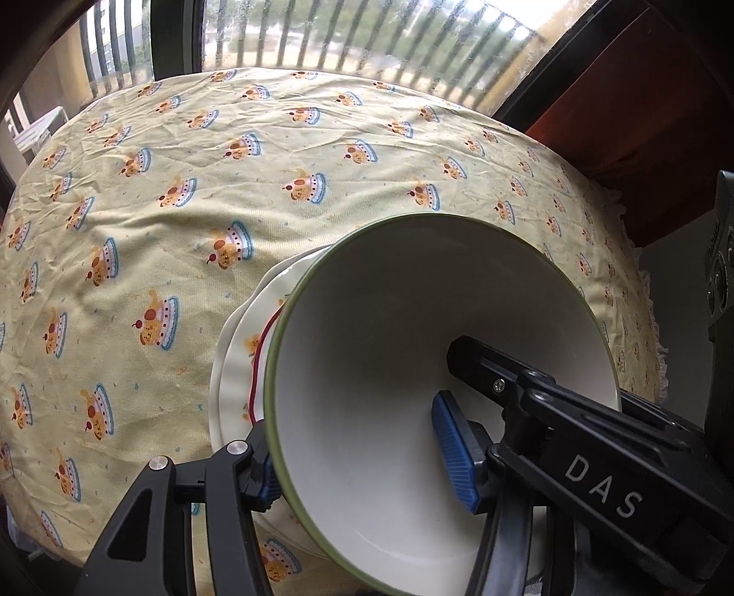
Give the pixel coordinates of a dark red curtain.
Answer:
(642, 114)

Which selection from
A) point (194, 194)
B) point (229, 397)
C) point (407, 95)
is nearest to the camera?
point (229, 397)

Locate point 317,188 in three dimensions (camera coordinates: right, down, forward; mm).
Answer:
(-46, -114, 222)

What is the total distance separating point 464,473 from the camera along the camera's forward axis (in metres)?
0.07

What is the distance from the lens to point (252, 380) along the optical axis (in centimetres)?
12.6

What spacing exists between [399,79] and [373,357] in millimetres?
2217

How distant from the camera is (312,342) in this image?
3.43 inches

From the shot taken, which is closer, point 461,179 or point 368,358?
point 368,358

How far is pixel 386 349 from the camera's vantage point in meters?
0.12

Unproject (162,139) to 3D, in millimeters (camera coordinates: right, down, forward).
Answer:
(-214, -186, 184)

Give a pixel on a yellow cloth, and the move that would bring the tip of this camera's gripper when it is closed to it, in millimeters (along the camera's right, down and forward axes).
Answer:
(183, 206), offset (-150, -127, 46)

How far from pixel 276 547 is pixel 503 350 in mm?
189

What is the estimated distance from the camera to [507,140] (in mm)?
375

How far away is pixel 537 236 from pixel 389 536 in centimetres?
36.3

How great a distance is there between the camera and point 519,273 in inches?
4.19

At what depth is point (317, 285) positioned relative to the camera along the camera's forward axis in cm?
8.3

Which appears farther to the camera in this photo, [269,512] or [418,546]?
[269,512]

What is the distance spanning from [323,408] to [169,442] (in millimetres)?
133

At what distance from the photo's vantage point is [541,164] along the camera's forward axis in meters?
0.40
